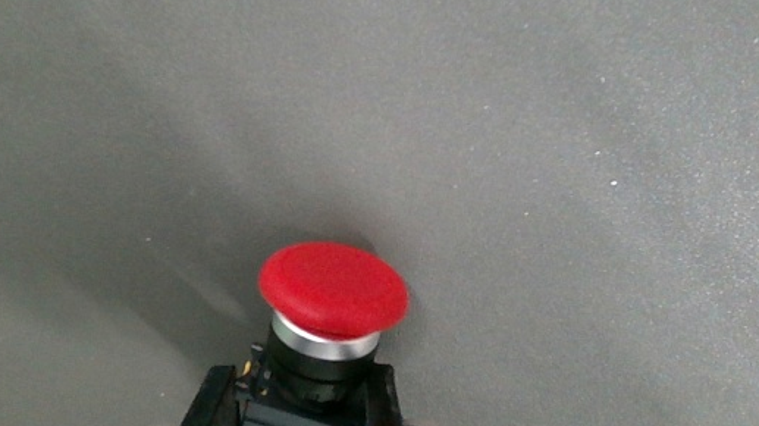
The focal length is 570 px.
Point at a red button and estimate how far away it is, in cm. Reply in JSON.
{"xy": [335, 290], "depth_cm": 14.1}
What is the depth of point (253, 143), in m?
0.159
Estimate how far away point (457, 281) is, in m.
0.163
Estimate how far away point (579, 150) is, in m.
0.149
